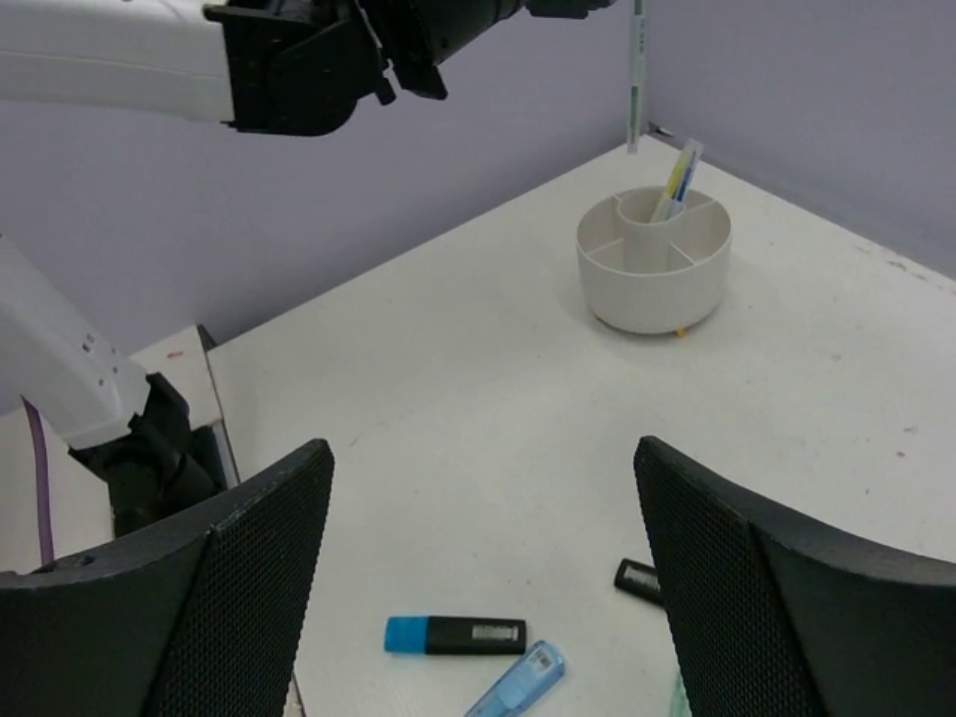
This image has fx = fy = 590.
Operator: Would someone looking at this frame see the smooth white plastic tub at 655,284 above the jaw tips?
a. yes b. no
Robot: a
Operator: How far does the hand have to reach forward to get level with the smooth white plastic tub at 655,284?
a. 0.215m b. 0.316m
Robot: b
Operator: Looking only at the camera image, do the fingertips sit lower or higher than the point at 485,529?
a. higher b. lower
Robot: a
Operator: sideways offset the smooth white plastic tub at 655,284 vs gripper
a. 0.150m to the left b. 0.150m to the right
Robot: b
